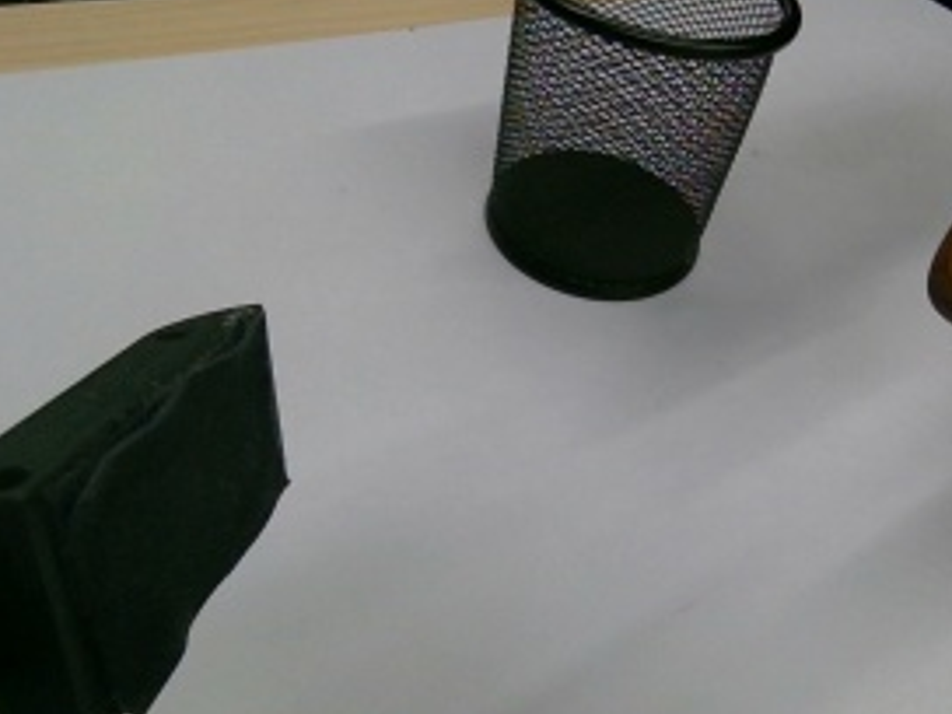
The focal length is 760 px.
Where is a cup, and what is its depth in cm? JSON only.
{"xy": [603, 215], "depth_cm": 24.5}
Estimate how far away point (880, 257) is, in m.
0.319
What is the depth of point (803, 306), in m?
0.287
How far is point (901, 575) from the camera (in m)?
0.213
